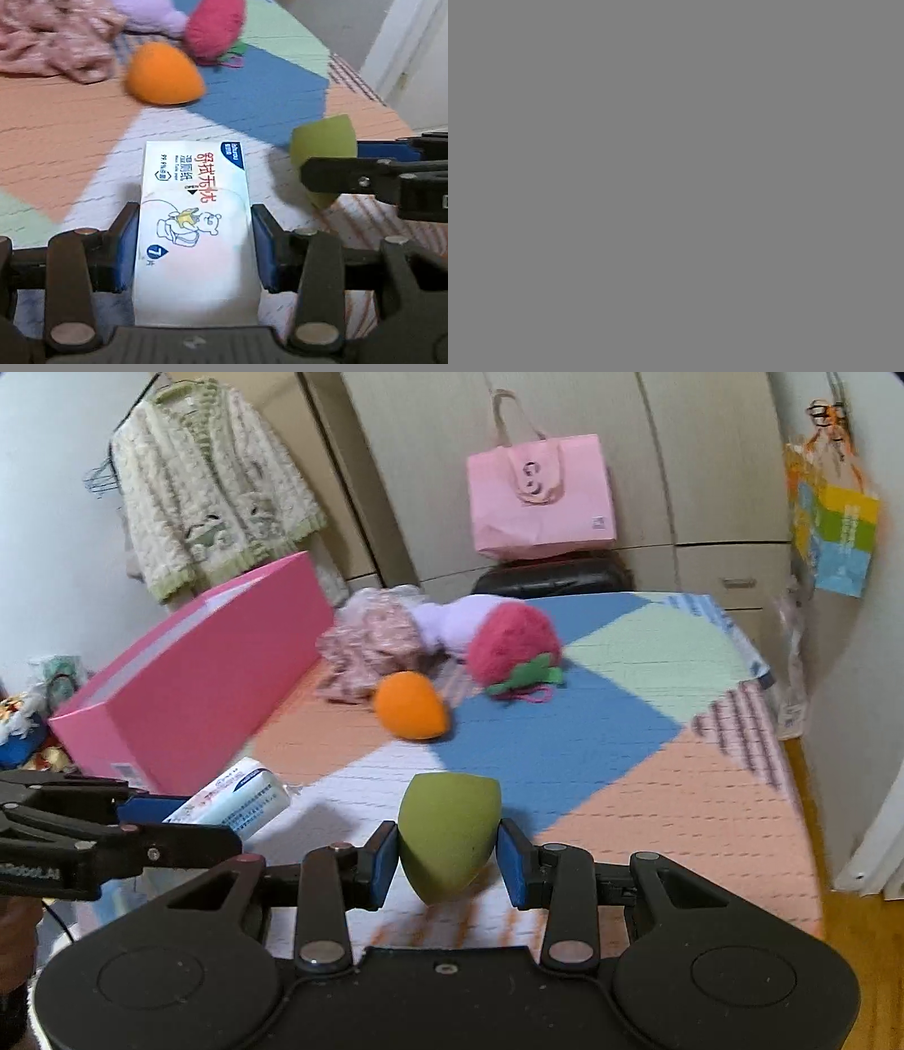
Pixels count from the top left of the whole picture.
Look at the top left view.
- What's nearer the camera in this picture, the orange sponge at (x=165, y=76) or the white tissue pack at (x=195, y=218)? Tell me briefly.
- The white tissue pack, I think.
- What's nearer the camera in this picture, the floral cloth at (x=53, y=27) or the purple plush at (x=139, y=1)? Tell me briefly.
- The floral cloth, I think.
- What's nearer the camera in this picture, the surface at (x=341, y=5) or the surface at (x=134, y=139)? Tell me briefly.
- The surface at (x=134, y=139), I think.
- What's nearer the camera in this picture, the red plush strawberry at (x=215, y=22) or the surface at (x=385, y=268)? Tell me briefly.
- The surface at (x=385, y=268), I think.
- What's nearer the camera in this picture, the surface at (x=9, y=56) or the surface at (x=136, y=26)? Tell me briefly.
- The surface at (x=9, y=56), I think.
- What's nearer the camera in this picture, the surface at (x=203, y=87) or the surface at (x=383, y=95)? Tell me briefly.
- The surface at (x=203, y=87), I think.
